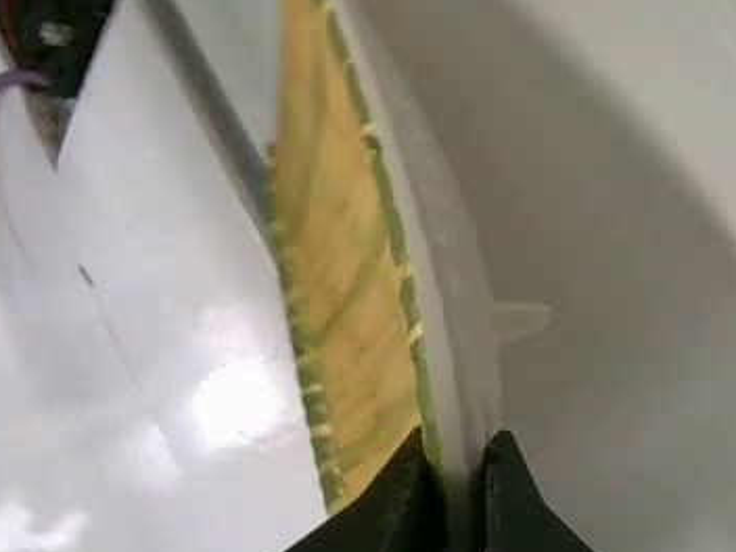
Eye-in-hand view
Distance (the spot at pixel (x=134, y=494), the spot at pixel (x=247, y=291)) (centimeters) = 19
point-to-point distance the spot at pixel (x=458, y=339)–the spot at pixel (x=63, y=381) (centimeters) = 43
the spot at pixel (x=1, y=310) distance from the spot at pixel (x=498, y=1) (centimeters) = 43
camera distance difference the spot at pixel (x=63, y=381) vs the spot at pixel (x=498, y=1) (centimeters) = 28
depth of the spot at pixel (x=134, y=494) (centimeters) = 48
